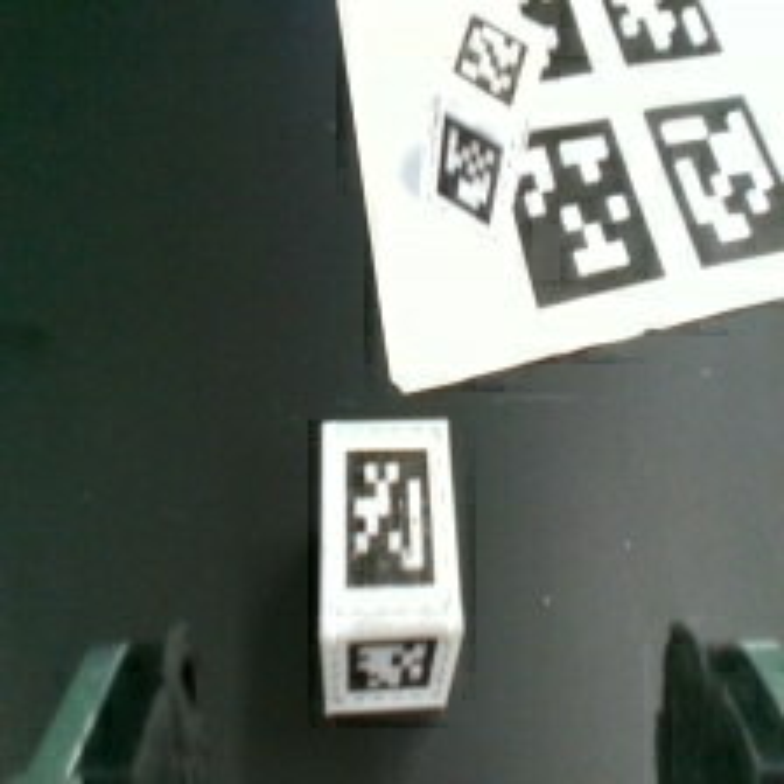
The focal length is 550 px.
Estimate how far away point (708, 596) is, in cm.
15.7
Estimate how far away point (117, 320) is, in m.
0.174
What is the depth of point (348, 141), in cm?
20.5
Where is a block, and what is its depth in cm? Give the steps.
Location: (390, 607)
Edge pixels: (320, 568), (456, 568)
Size in pixels = 456 − 320 = 136 px
Actual size ≈ 3.0 cm
Depth = focal length × actual size ÷ size in pixels = 550 × 3.0 ÷ 136 = 12.1 cm
